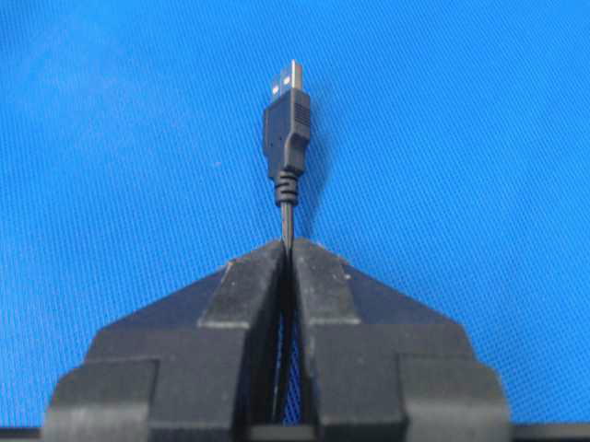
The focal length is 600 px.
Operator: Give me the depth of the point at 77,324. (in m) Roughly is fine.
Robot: About 0.16 meters from the camera.
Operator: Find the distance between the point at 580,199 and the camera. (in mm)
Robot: Roughly 184 millimeters.
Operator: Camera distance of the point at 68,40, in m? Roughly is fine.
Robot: I'd say 0.20 meters.
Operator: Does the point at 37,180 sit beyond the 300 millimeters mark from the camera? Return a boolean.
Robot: false
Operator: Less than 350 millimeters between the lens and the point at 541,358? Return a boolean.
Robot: true
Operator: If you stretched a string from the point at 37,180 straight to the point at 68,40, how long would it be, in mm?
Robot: Looks like 56 millimeters.
